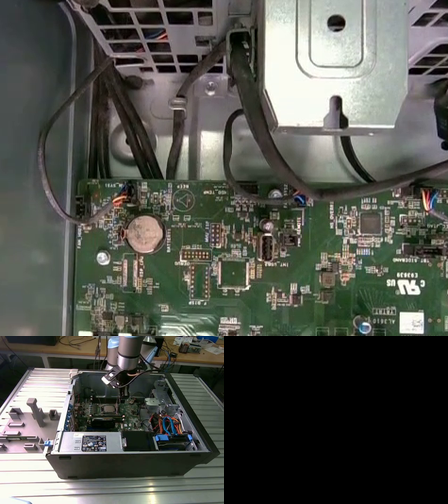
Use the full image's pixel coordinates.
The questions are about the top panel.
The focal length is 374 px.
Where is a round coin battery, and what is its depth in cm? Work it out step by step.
Position in the image: (145, 233)
Edge pixels: (131, 248), (159, 219)
Span in pixels = √((159 - 131)² + (248 - 219)²) = 40 px
Physical span ≈ 2.1 cm
Distance from the camera = focal length × physical span / span in pixels = 374 × 2.1 / 40 = 19.6 cm
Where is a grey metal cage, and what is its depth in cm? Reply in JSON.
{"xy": [336, 54], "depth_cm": 12.4}
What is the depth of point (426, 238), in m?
0.201
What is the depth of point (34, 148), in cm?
16.7
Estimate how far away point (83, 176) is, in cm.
21.8
